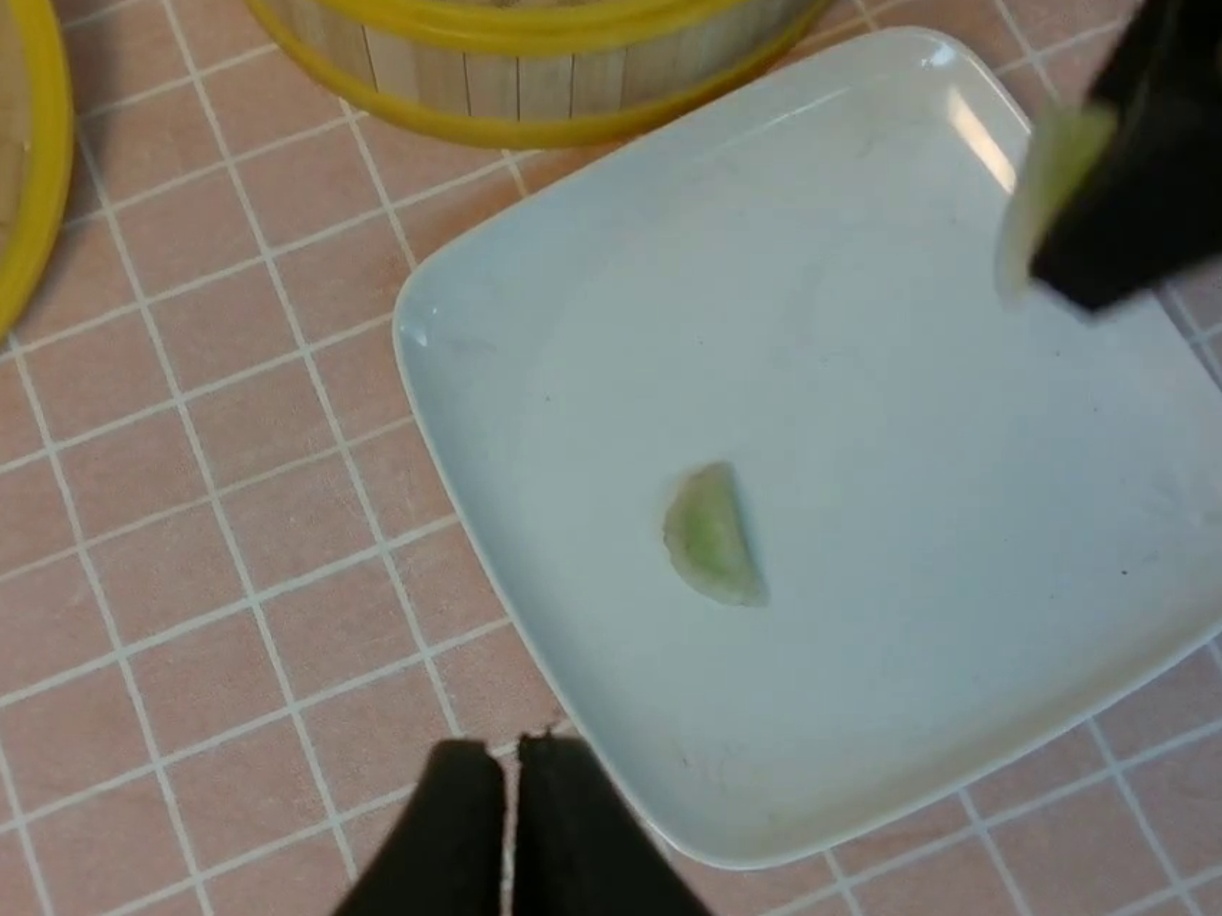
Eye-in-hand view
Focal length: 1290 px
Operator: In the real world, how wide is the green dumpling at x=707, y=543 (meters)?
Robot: 0.025m
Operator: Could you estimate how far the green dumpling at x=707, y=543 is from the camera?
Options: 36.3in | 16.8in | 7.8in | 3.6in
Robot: 16.8in
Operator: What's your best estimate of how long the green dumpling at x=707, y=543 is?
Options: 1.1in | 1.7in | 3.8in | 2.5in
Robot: 1.7in
